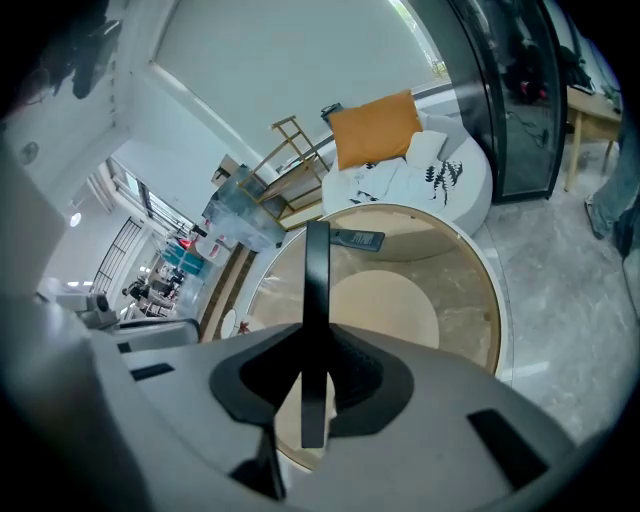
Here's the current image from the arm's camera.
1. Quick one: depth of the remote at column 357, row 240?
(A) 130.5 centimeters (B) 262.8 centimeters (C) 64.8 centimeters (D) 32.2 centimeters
(D) 32.2 centimeters
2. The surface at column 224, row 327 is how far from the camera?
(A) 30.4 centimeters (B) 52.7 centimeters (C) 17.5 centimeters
(A) 30.4 centimeters
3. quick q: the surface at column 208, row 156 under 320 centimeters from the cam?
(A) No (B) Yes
(B) Yes
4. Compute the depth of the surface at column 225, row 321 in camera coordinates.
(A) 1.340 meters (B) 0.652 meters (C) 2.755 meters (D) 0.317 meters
(D) 0.317 meters
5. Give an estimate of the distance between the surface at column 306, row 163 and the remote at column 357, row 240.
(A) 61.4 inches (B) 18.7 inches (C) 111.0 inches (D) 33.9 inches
(D) 33.9 inches
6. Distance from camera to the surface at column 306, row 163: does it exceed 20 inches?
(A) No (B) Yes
(B) Yes
